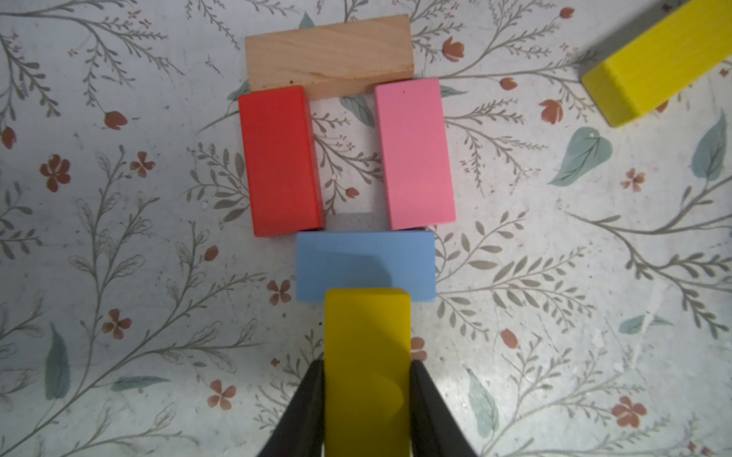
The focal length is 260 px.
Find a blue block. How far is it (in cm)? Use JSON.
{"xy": [365, 261], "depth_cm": 11.0}
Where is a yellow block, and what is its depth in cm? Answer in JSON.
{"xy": [366, 328], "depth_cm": 8.3}
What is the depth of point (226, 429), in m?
0.123
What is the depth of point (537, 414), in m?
0.120
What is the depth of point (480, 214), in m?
0.124
